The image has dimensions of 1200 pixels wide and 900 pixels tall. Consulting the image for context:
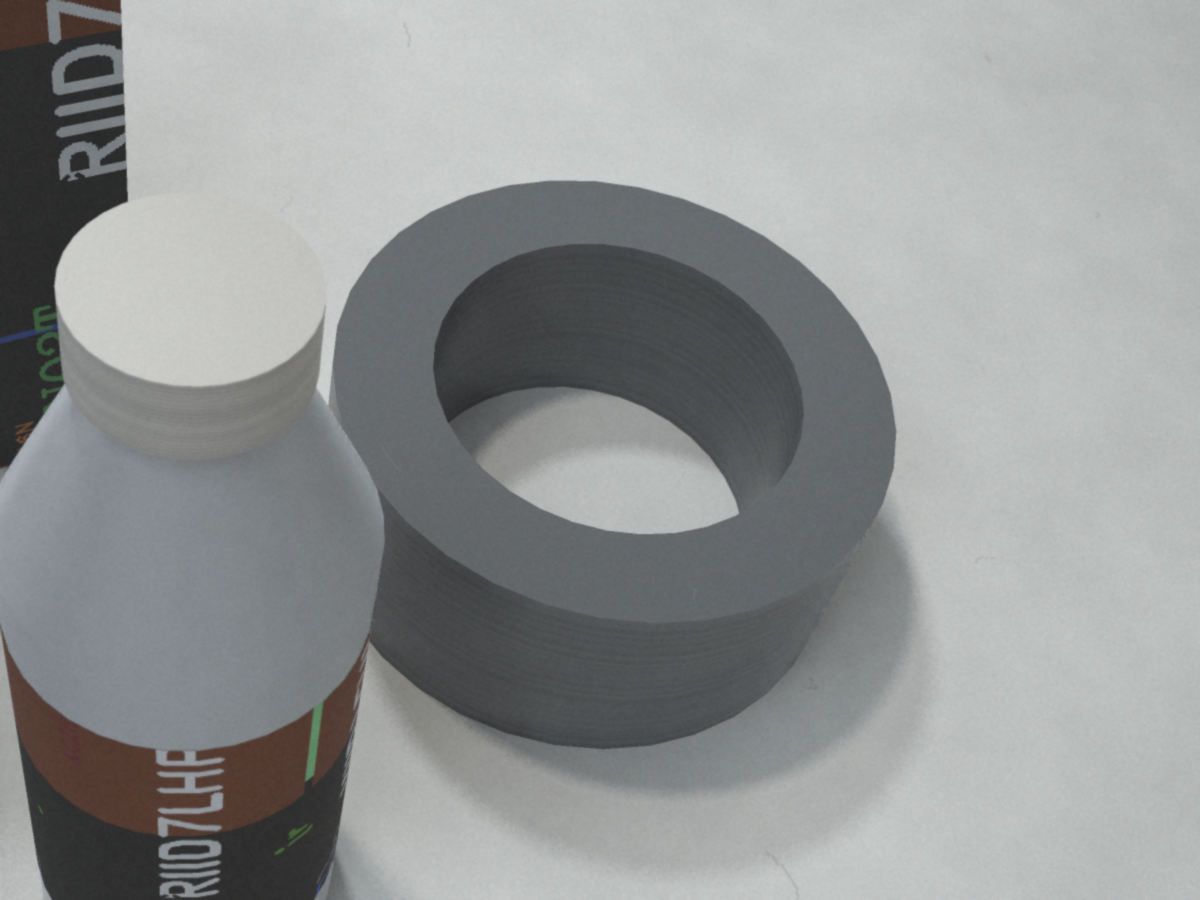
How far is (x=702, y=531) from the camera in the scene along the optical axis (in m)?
0.32

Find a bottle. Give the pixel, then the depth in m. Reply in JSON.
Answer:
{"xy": [187, 566], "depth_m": 0.202}

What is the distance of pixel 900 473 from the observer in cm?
40.2

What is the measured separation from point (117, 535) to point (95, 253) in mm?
34

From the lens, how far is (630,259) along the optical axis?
0.36 metres

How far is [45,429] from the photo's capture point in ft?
0.68

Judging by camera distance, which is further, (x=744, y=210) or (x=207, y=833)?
(x=744, y=210)

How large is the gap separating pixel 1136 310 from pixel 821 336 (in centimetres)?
13.9

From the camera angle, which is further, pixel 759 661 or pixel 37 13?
pixel 759 661

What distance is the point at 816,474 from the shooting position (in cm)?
33.3

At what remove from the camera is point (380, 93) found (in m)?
0.45

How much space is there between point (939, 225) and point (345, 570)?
28.3 centimetres

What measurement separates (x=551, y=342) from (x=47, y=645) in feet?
0.62

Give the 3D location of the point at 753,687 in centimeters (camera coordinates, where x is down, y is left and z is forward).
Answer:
(4.9, -3.1, 34.4)

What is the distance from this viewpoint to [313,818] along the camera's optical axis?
10.32 inches

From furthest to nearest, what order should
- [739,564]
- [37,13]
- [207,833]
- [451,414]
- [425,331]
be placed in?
[451,414] > [425,331] > [739,564] > [37,13] > [207,833]

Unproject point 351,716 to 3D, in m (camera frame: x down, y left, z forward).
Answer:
(0.040, 0.037, 0.252)

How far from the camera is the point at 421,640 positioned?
328 millimetres
